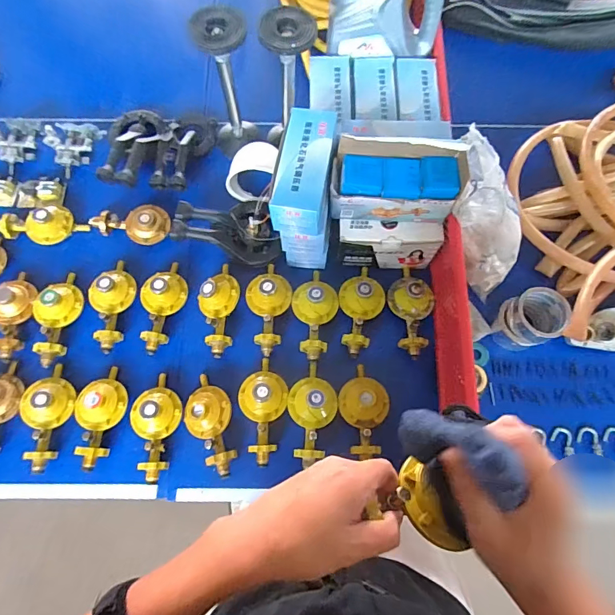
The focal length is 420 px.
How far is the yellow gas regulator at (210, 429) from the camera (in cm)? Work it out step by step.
Edge pixels: (206, 376), (217, 472)
Physical size ≈ 16.0 cm
Apparent size = √((217 − 206)² + (472 − 376)²) = 97 px
Distance from the camera = focal length × physical size / apparent size = 420 × 16.0 / 97 = 69.3 cm
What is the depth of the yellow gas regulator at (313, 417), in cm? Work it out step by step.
Edge pixels: (311, 362), (311, 465)
Physical size ≈ 17.0 cm
Apparent size = 465 − 362 = 103 px
Distance from the camera = focal length × physical size / apparent size = 420 × 17.0 / 103 = 69.3 cm
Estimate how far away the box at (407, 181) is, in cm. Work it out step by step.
Edge pixels: (331, 176), (467, 183)
Physical size ≈ 21.6 cm
Apparent size = √((467 − 331)² + (183 − 176)²) = 136 px
Distance from the camera = focal length × physical size / apparent size = 420 × 21.6 / 136 = 66.7 cm
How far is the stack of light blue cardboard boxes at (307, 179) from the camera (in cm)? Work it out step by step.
Edge pixels: (308, 109), (297, 267)
Physical size ≈ 27.5 cm
Apparent size = √((308 − 297)² + (267 − 109)²) = 158 px
Distance from the camera = focal length × physical size / apparent size = 420 × 27.5 / 158 = 73.1 cm
